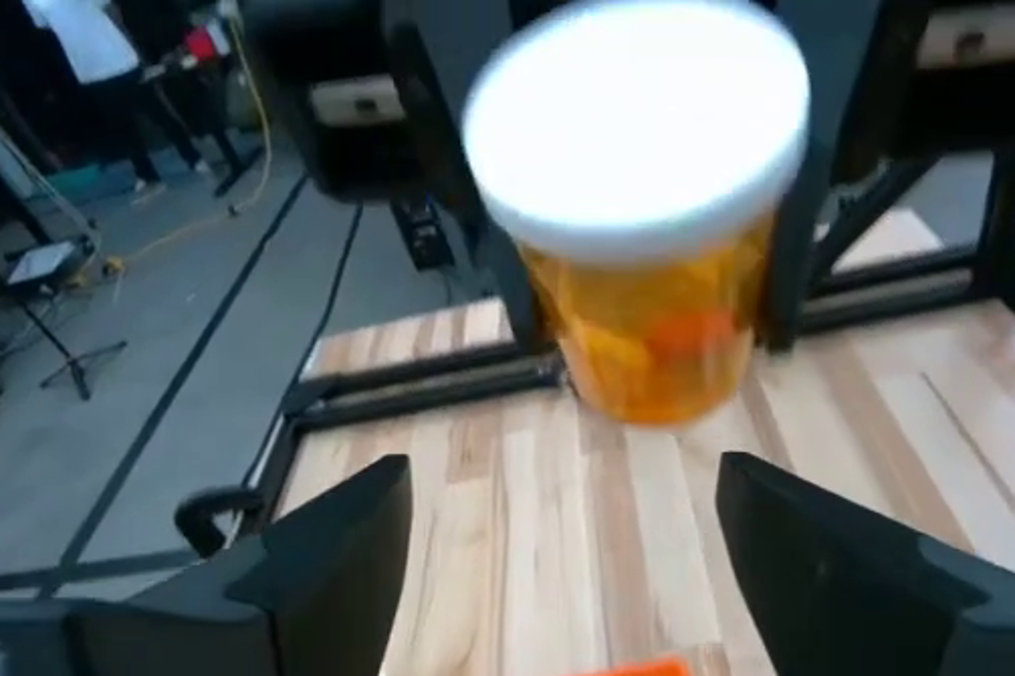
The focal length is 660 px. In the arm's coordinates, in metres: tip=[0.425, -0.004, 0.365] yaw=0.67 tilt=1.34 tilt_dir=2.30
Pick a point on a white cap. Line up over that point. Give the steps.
White cap: pixel (634, 124)
Spot straight below the gripper: (571, 482)
Error right in the picture ≈ 0.020 m
Error up in the picture ≈ 0.008 m
Picture right, in the arm's axes = (cos(yaw), sin(yaw)) = (cos(0.67), sin(0.67)) = (0.784, 0.621)
Picture up, in the arm's axes = (-sin(yaw), cos(yaw)) = (-0.621, 0.784)
Move = error right × picture right + error up × picture up = 0.020 × (0.784, 0.621) + 0.008 × (-0.621, 0.784) = (0.011, 0.019) m
Target = tip + move = (0.425, -0.004) + (0.011, 0.019) = (0.436, 0.015) m
Length of the move = √(0.011² + 0.019²) = 0.022 m
Lined up before the move (within 0.02 m)? 0.022 ≥ 0.02, so no
